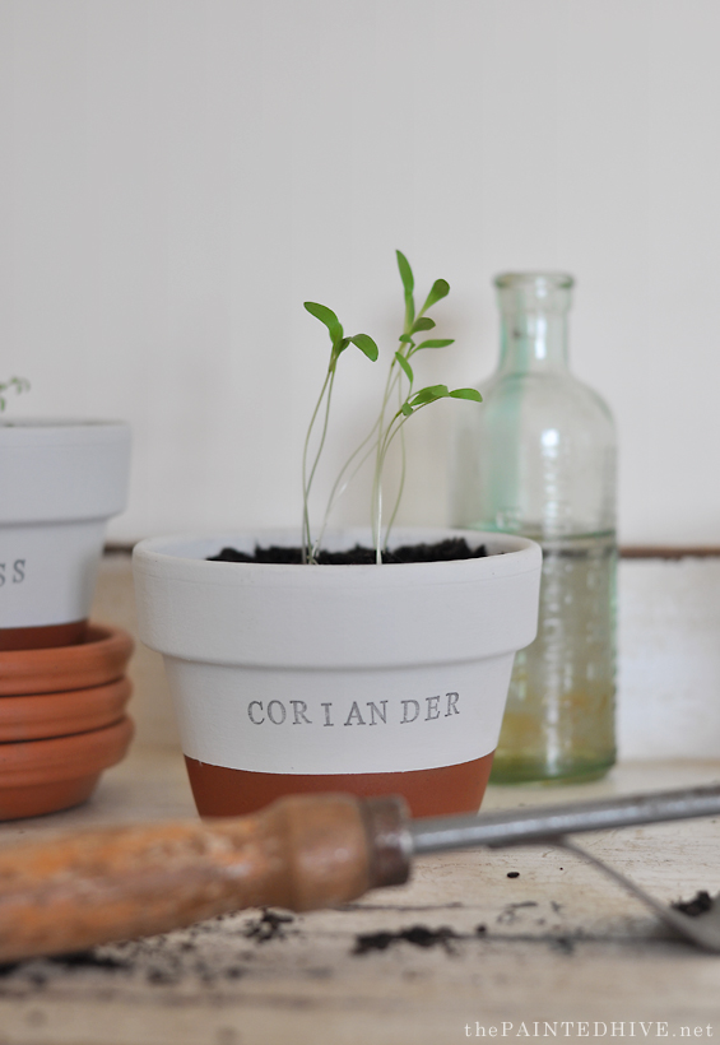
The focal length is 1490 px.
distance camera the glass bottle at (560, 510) Approximately 21.0 inches.
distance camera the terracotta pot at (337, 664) Approximately 16.2 inches.
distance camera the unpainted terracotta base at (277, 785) Approximately 16.7 inches.
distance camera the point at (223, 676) Approximately 16.7 inches.
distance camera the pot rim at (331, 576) Approximately 16.0 inches.
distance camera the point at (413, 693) Approximately 16.5 inches.
